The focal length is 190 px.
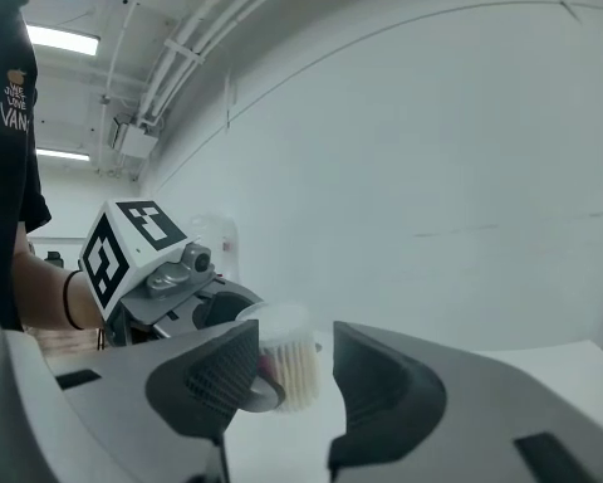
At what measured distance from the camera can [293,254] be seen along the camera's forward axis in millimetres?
991

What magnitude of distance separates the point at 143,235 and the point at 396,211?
0.761 meters

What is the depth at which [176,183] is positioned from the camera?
203.2 cm

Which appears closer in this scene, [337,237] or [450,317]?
[450,317]

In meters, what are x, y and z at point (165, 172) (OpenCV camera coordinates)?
(-2.032, -0.991, 2.339)

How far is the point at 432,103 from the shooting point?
56.2 cm

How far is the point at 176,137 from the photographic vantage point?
6.913ft

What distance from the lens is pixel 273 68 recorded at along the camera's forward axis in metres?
1.065

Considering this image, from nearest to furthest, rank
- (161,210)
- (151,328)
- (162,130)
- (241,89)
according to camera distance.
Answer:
(151,328), (161,210), (241,89), (162,130)

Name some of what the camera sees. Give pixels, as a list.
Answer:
- clear lid [282, 323]

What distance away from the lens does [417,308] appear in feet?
2.125

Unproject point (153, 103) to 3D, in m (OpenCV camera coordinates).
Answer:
(-1.783, -1.626, 1.578)

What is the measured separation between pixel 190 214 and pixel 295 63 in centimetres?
163.4

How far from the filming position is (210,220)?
1.193 meters

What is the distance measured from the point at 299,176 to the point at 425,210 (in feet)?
2.022

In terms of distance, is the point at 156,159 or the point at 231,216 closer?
the point at 231,216

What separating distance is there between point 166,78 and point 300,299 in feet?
8.427

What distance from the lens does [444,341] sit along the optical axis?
1.915 ft
